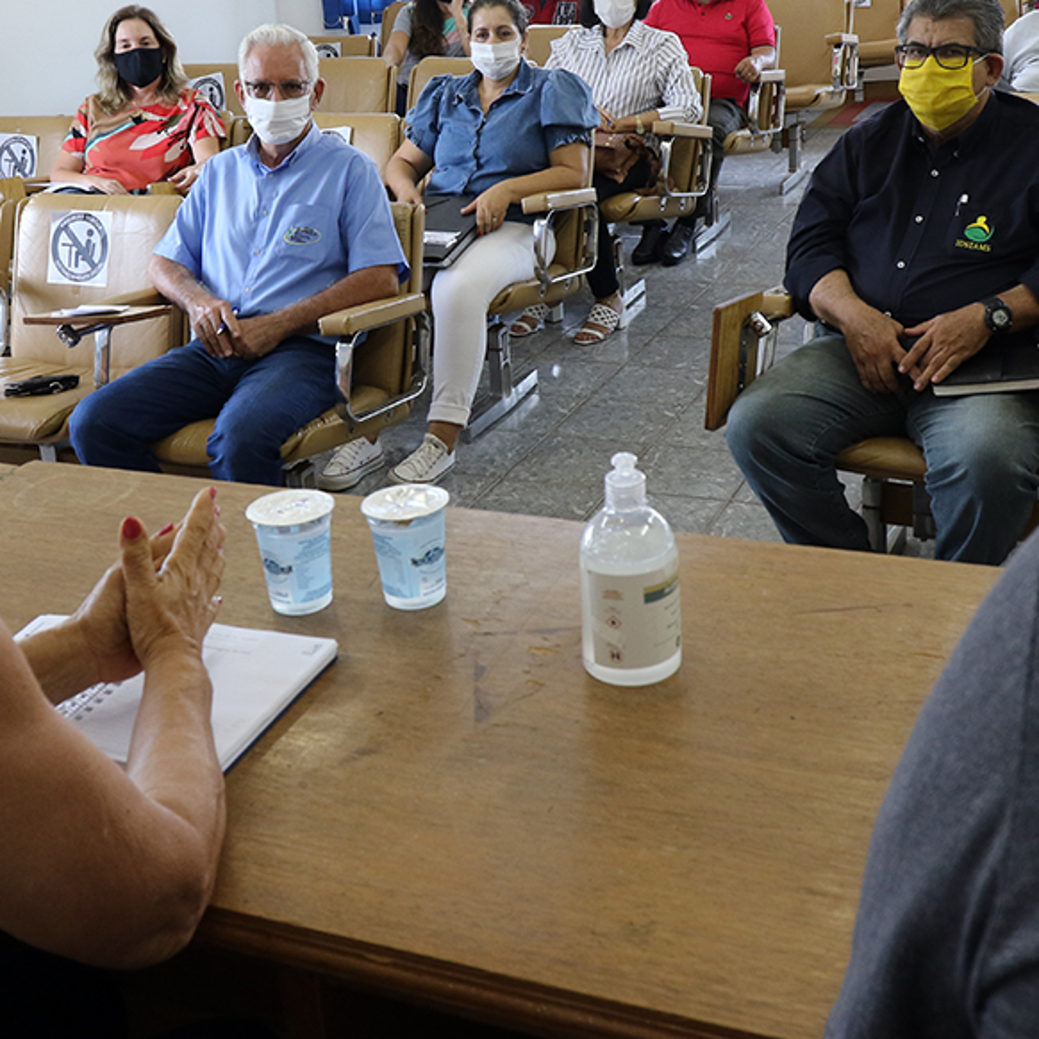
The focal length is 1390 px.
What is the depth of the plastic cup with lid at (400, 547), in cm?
148.1
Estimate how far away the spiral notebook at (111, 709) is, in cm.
133.5
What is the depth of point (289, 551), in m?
1.497
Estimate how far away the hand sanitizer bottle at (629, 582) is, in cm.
129.5
